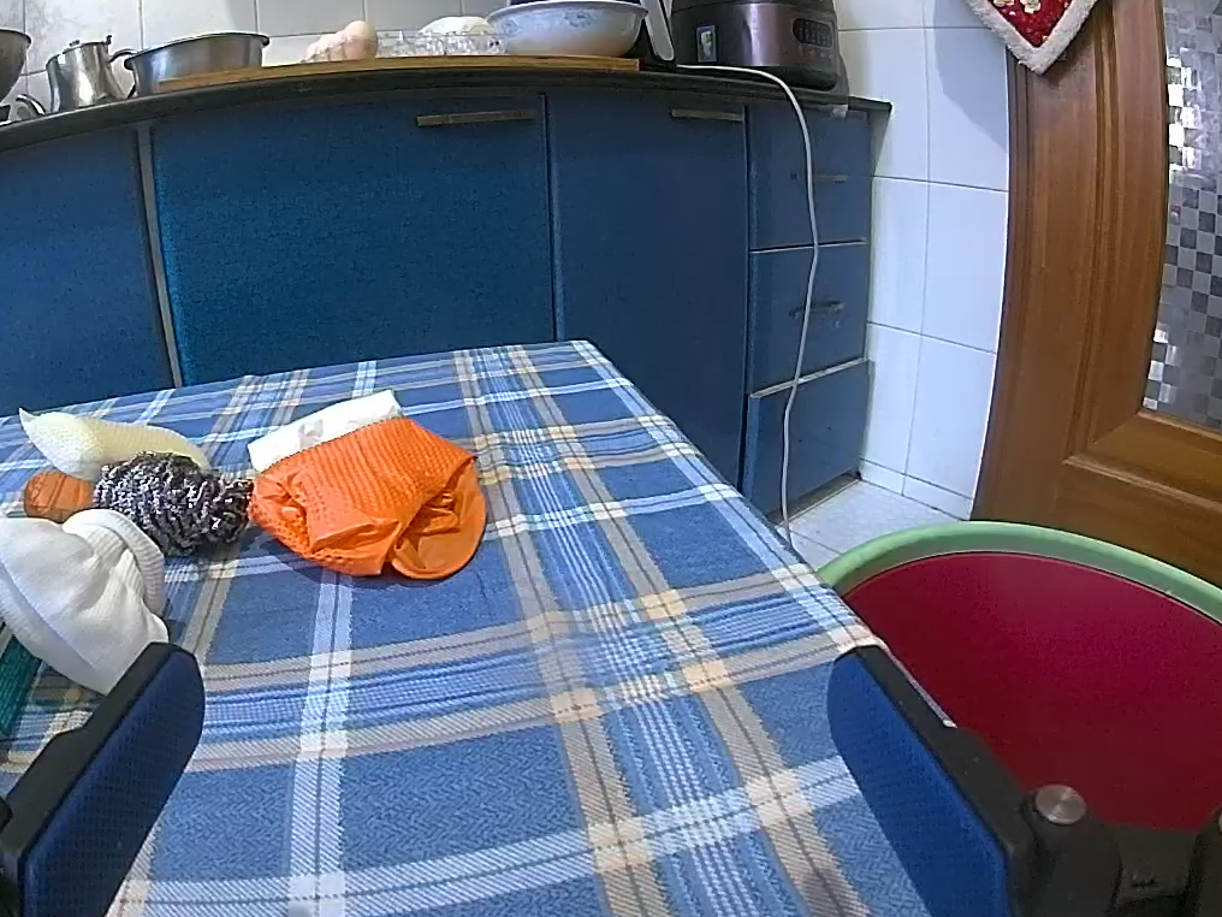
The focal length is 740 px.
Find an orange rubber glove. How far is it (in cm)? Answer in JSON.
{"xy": [379, 495], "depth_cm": 26.5}
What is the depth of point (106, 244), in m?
0.611
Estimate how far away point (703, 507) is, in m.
0.285
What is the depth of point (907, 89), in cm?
113.8
